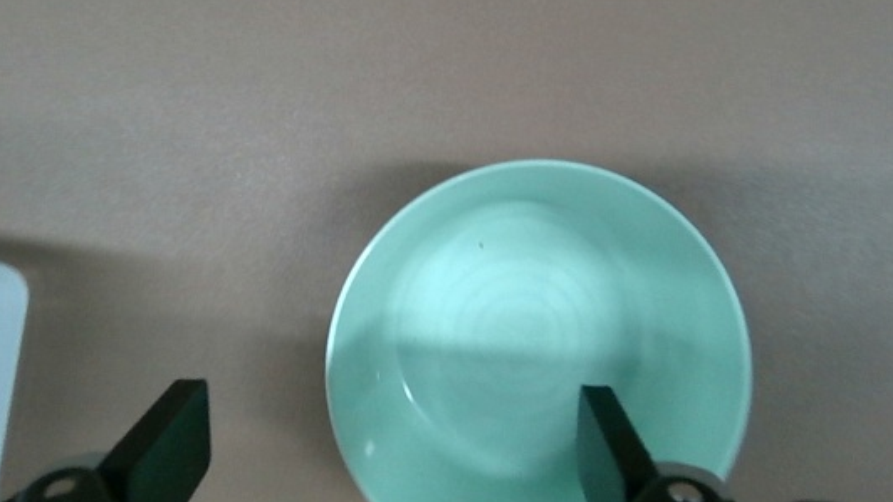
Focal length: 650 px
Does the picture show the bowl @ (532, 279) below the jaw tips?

No.

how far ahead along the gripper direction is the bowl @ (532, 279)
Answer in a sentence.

Moving straight along its axis, the tool tip reaches the level of the bowl @ (532, 279) after 0.066 metres.

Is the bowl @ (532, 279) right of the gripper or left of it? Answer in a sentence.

With the gripper as reference, the bowl @ (532, 279) sits to the right.

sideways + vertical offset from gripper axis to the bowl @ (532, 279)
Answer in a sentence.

To line the gripper up with the bowl @ (532, 279) in its own frame, it should move 0.045 metres right and 0.020 metres up.

